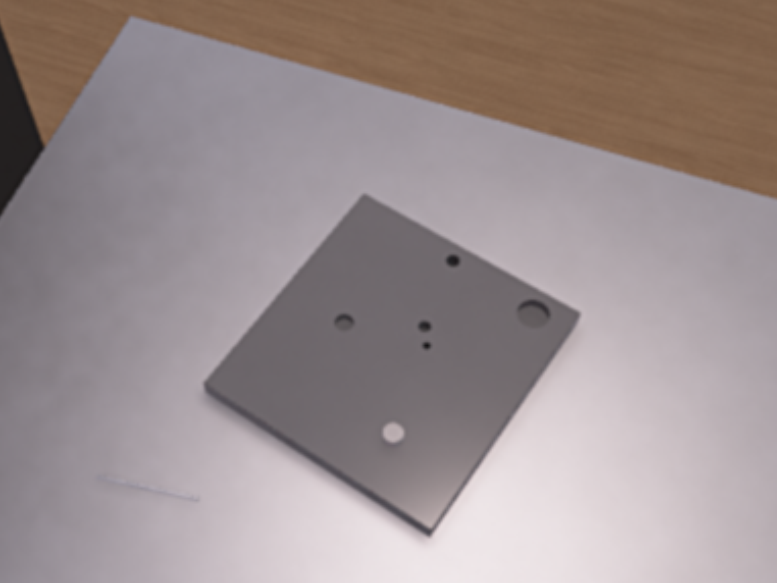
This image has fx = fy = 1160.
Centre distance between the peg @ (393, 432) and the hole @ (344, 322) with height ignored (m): 0.100
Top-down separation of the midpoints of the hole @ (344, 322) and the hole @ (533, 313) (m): 0.142
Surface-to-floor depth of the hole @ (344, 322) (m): 0.008
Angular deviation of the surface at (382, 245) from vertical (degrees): 90
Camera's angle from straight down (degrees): 32
